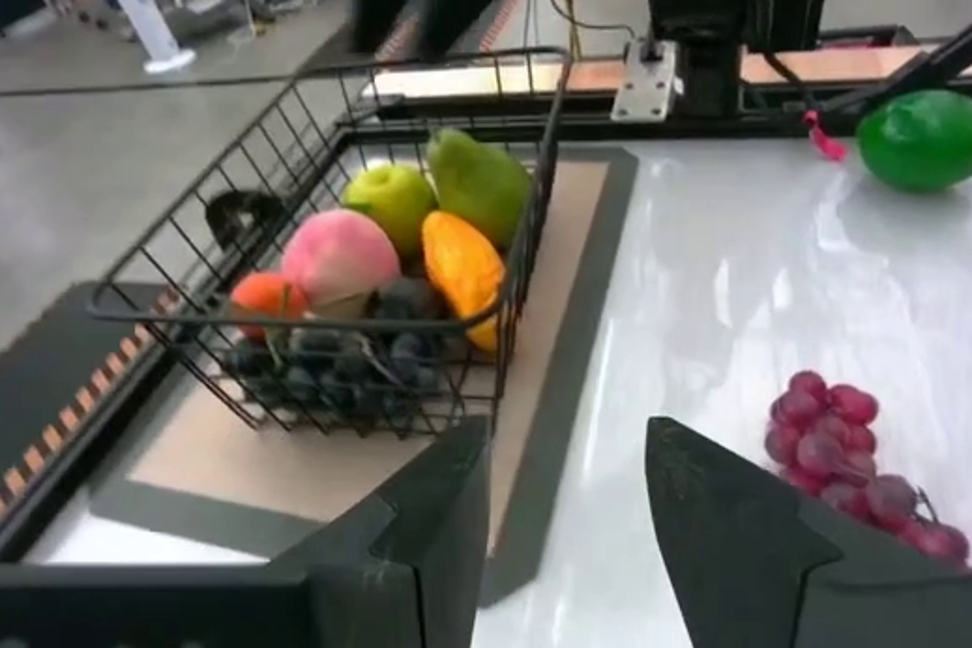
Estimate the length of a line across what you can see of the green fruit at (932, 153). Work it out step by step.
Physical span ≈ 7.0 cm
Opposite edges: (913, 94), (944, 188)
Apparent span = sqrt((944 - 913)^2 + (188 - 94)^2) = 99 px
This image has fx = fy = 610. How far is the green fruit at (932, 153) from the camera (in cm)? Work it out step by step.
Distance from the camera = focal length * physical span / apparent span = 610 * 7.0 / 99 = 43.1 cm
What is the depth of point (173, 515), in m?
0.35
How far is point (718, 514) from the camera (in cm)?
7.5
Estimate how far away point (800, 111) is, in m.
0.50
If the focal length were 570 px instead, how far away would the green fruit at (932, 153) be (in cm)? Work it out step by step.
Distance from the camera = focal length * physical span / apparent span = 570 * 7.0 / 99 = 40.3 cm
